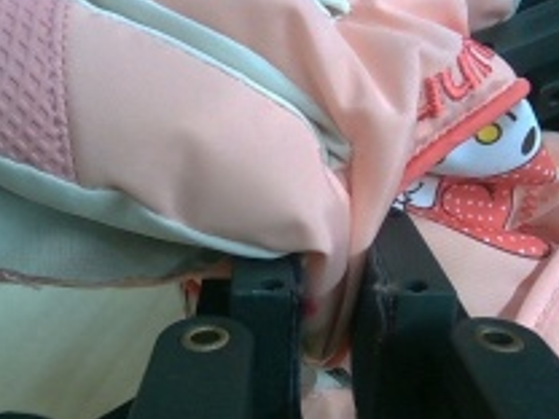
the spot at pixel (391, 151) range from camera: 8.5 centimetres
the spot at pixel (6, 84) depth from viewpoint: 7.2 centimetres
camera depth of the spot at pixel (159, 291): 28.1 centimetres
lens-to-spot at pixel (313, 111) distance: 8.6 centimetres
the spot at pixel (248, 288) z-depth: 7.9 centimetres
